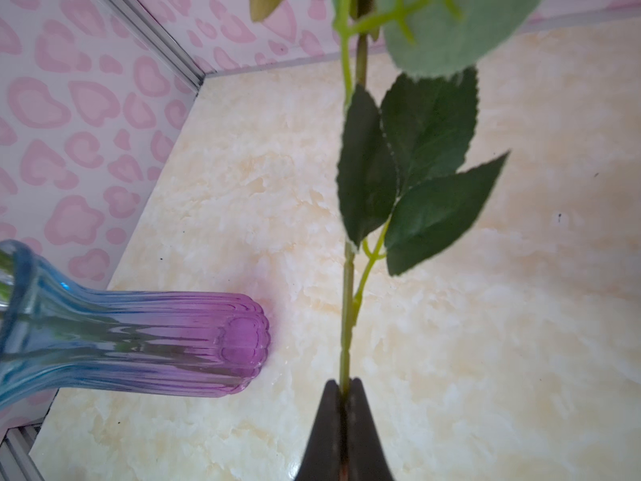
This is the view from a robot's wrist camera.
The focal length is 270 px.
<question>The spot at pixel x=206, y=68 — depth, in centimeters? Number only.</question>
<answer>63.5</answer>
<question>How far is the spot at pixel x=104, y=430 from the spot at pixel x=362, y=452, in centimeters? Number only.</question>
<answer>51.4</answer>
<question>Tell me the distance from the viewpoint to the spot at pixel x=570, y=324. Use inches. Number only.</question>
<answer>7.9</answer>
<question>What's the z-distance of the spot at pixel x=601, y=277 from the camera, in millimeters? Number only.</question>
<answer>201</answer>
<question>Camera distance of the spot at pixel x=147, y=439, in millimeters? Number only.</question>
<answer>367</answer>
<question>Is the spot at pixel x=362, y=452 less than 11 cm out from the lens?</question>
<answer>yes</answer>
